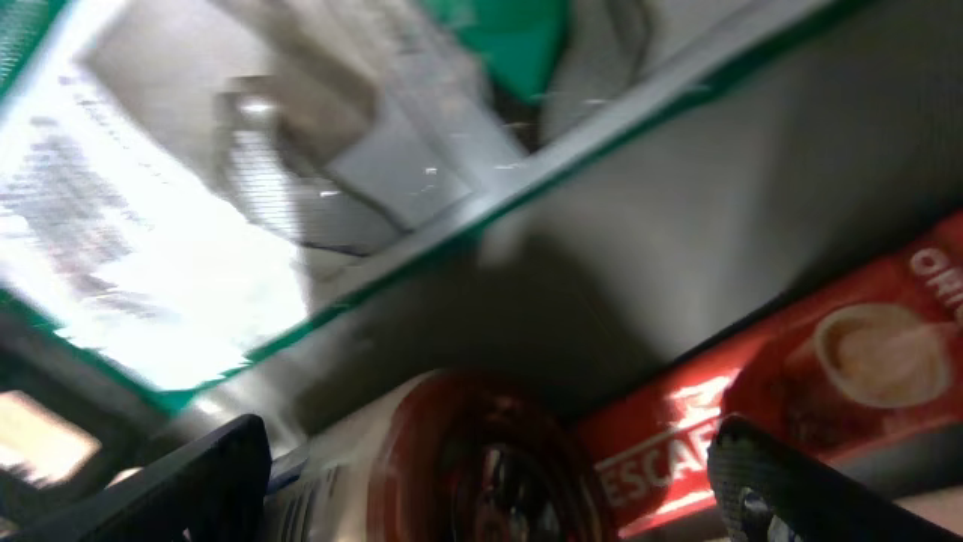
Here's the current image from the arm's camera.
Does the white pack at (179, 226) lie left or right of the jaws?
That's left.
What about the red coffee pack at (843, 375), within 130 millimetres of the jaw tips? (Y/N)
Y
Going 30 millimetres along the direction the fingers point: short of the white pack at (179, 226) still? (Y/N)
N
